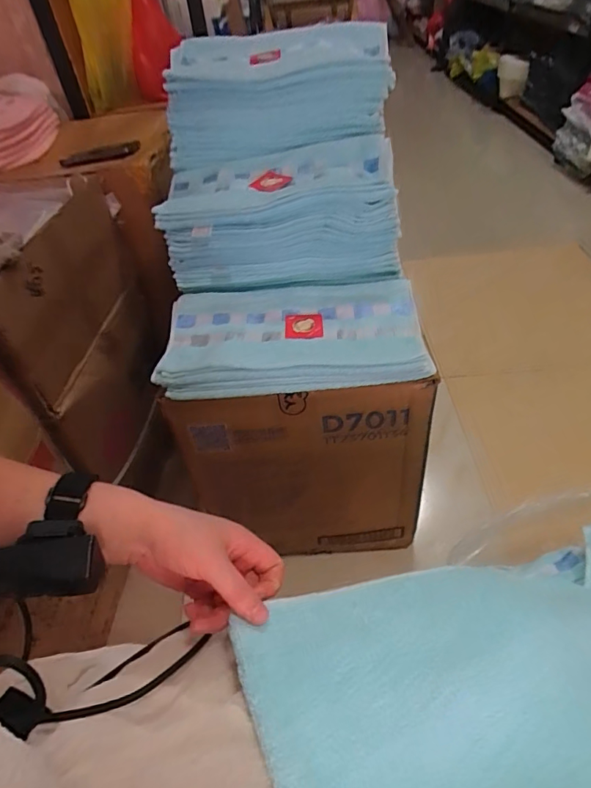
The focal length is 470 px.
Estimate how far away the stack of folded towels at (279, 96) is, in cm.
75.6
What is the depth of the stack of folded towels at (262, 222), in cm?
72.7
